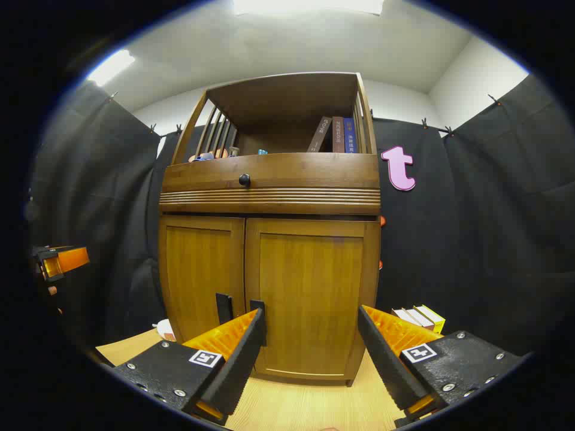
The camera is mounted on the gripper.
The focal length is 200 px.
farther of the handles at x=224, y=308 and the point at x=326, y=90 = point at x=326, y=90
closer one (the point at x=434, y=108, the point at x=276, y=275) = point at x=276, y=275
camera depth of the point at x=294, y=161 (centimeters) = 39.9
the point at x=407, y=105/the point at x=242, y=277 farther from lens = point at x=407, y=105
range to the point at x=193, y=187 (centimeters) = 42.6
point-to-point distance the point at x=294, y=161–the handles at x=224, y=308 (centimeters) = 38.8
